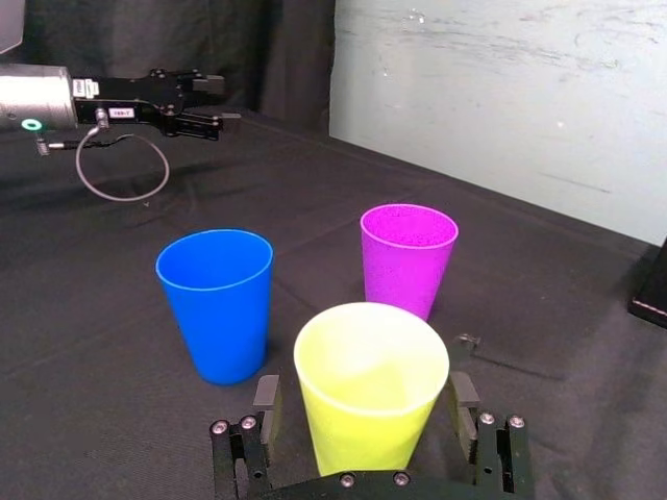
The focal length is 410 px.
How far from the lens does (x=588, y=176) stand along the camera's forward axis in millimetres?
677

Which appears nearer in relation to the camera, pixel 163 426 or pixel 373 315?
pixel 373 315

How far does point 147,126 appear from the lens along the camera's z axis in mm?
731

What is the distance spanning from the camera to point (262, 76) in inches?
36.30

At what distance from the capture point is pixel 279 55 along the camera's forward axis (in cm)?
91.4

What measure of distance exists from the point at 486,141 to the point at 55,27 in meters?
0.785

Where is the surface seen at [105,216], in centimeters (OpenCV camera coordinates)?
(-25.1, -4.4, 44.1)

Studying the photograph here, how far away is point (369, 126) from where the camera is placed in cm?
99.5

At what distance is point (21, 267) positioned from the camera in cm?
35.6

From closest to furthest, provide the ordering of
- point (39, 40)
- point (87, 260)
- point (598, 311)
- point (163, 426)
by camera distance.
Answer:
point (163, 426), point (598, 311), point (87, 260), point (39, 40)

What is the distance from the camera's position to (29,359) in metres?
0.266

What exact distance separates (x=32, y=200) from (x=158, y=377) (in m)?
0.347

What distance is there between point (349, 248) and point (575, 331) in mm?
203

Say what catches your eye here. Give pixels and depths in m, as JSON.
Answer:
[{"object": "yellow-green cup", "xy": [372, 385], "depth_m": 0.206}, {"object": "blue cup", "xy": [219, 303], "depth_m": 0.208}]

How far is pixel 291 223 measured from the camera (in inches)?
17.38

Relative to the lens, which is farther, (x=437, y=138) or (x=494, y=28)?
(x=437, y=138)

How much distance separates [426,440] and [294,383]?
0.085 metres

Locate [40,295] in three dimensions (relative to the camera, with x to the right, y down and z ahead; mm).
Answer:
(-237, 31, 324)
